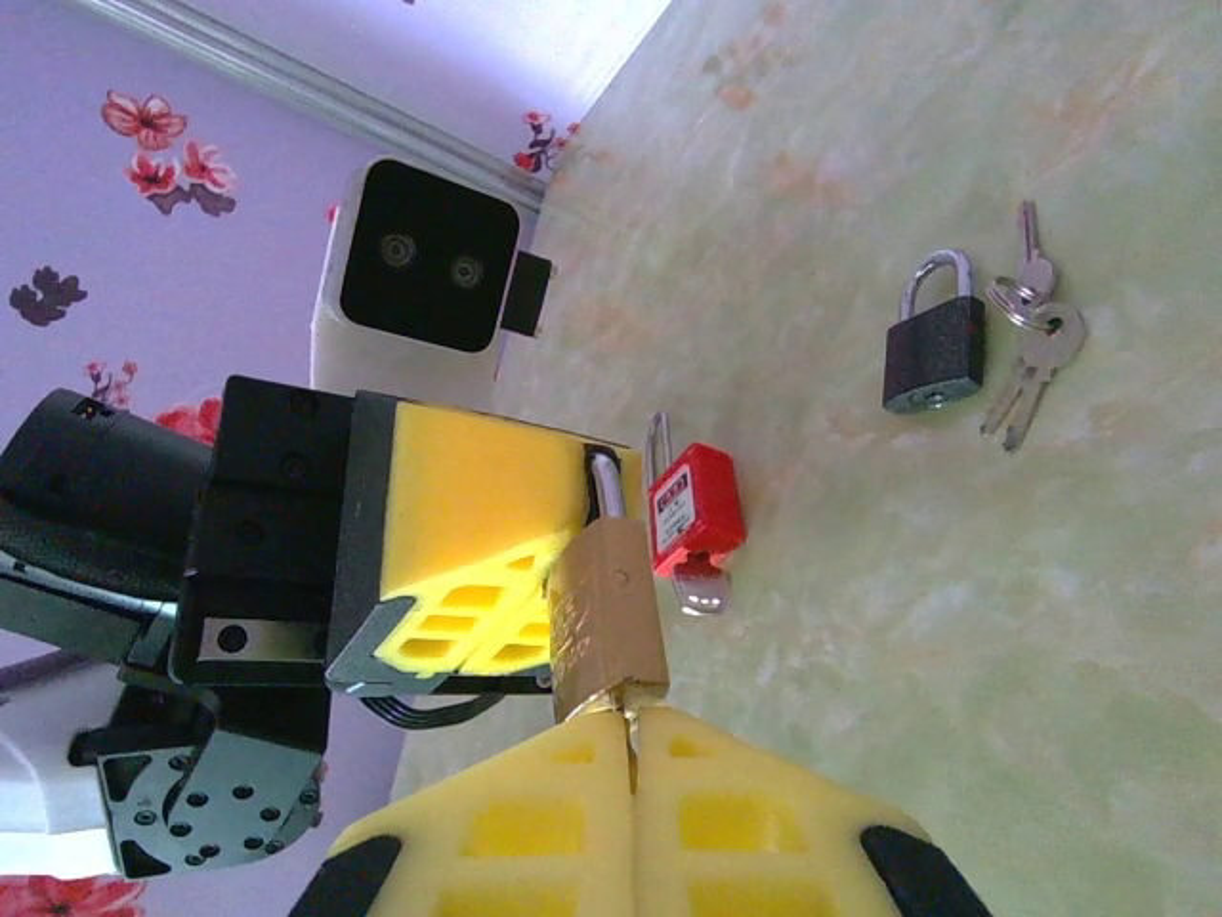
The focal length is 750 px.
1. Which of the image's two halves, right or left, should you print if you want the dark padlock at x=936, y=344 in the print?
Right
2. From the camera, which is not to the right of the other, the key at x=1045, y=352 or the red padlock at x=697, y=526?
The red padlock
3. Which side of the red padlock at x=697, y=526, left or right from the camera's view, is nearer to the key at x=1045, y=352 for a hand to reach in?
Right
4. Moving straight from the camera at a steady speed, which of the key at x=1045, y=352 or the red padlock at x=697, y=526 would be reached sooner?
The key
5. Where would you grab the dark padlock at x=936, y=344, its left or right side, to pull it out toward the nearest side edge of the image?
Right
